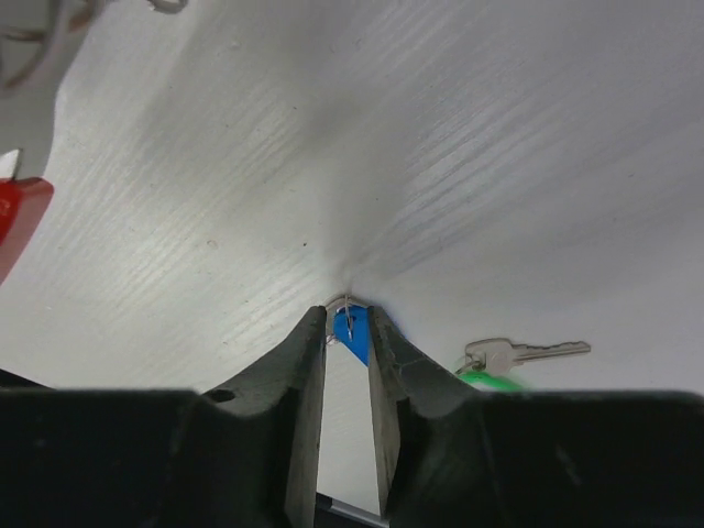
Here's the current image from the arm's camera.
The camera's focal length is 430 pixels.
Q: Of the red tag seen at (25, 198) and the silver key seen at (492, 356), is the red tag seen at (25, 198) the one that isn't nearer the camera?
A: no
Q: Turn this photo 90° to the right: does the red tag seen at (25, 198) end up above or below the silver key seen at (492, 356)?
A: above
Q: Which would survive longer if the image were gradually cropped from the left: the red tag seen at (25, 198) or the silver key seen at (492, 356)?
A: the silver key
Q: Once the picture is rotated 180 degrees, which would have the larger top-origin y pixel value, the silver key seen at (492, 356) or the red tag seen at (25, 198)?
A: the red tag
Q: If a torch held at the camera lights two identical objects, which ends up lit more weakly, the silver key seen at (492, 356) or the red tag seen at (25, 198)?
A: the silver key
